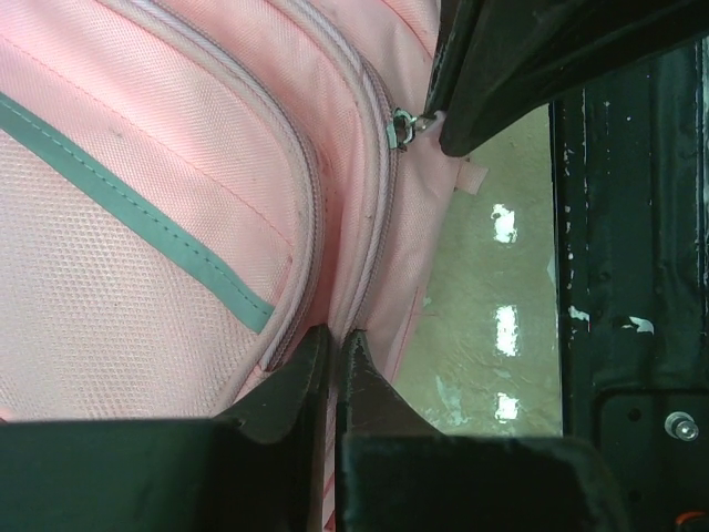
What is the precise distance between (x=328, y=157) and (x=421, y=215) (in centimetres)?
3.5

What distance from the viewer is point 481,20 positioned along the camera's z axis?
0.092 metres

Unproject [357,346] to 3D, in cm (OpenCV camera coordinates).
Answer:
(-0.1, 2.3, 12.7)

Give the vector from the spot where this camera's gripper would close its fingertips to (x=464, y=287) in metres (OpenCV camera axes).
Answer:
(0.061, -0.015, 0.075)

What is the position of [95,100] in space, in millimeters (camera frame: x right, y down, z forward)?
(-86, -55, 138)

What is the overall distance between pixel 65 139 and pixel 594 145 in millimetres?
221

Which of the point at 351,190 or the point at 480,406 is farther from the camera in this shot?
the point at 480,406

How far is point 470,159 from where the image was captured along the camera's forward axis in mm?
220

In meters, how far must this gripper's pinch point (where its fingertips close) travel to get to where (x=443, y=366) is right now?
0.098

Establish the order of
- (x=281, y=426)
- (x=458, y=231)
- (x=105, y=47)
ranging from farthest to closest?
(x=458, y=231) > (x=105, y=47) > (x=281, y=426)

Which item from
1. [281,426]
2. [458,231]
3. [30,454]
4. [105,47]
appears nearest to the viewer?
[30,454]

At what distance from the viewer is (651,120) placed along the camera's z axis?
20.5cm

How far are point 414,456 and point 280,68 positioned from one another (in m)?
0.130

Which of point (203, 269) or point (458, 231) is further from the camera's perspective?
point (458, 231)

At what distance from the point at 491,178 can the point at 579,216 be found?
47 millimetres

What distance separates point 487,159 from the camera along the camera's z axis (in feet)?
0.718

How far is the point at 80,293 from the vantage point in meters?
0.138

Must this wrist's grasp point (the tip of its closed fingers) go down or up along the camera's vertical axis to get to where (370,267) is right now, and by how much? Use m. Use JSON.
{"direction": "up", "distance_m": 0.025}

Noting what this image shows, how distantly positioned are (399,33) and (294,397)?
0.120 m

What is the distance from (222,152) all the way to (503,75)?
0.082 metres

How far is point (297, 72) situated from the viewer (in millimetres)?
133

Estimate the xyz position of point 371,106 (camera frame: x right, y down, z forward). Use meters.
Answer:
(0.003, -0.048, 0.127)

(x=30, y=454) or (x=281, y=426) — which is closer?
(x=30, y=454)

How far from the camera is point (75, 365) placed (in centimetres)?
14.2

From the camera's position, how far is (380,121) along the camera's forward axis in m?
0.127

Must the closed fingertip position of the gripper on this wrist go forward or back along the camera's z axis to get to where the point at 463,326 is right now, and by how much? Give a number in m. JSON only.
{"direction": "forward", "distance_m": 0.076}

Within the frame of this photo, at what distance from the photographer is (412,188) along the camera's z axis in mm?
139
